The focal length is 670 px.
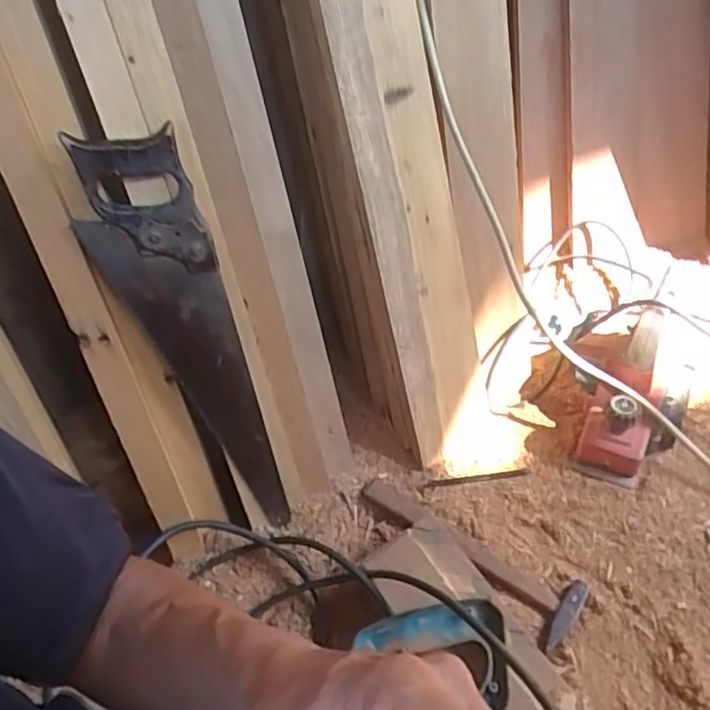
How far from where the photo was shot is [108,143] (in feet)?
1.83

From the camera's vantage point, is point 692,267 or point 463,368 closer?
point 463,368

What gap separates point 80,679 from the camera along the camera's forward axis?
0.40 metres

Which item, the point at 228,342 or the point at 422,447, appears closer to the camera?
the point at 228,342

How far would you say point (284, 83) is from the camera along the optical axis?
809 mm

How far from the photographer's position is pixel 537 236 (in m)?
1.10

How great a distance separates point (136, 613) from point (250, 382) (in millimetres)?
352

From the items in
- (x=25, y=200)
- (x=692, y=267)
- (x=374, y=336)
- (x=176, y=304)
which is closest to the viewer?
(x=25, y=200)

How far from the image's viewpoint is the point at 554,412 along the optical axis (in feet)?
3.00

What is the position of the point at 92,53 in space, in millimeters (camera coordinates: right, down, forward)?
(-209, -241, 535)

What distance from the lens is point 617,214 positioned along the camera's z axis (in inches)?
41.57

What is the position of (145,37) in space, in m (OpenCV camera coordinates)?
(-0.169, -0.257, 0.542)

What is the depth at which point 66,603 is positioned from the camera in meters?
0.38

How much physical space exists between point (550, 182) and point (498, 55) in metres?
0.36

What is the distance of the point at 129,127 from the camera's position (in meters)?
0.56

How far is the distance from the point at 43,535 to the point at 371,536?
0.50 meters

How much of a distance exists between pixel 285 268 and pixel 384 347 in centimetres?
18.7

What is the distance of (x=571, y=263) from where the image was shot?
3.564ft

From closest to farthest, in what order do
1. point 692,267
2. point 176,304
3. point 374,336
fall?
point 176,304
point 374,336
point 692,267

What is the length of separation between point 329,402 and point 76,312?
297 millimetres

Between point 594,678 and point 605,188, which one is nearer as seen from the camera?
point 594,678

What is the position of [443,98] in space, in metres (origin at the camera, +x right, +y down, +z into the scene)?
(0.093, -0.267, 0.698)

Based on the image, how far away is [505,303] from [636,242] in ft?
1.09
